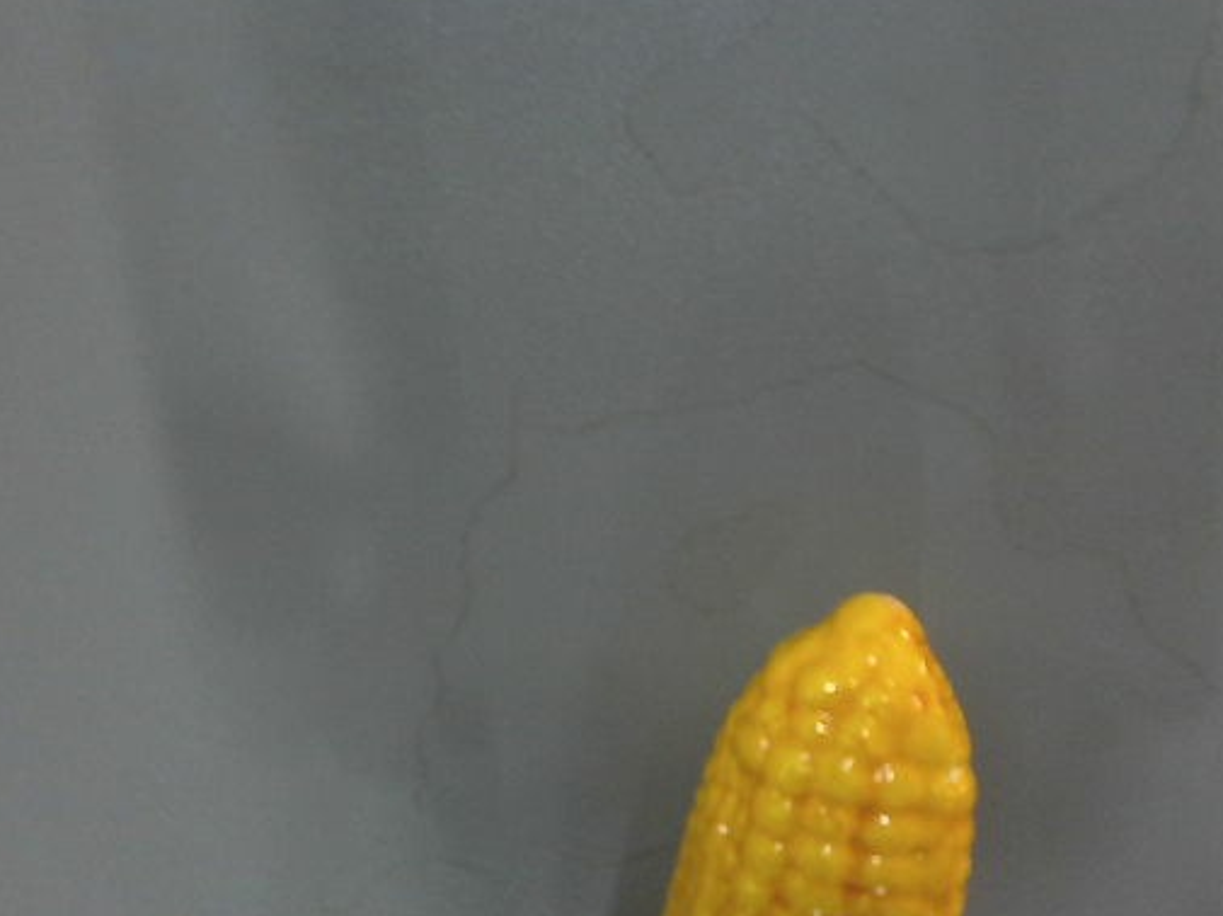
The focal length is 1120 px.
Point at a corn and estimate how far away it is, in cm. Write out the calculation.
Pixel: (824, 861)
Edges: (703, 785), (974, 785)
Size in pixels = 974 − 703 = 271 px
Real size ≈ 3.4 cm
Depth = focal length × real size ÷ size in pixels = 1120 × 3.4 ÷ 271 = 14.1 cm
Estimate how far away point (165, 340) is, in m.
0.159
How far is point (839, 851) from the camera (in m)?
0.131
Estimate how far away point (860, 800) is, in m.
0.131
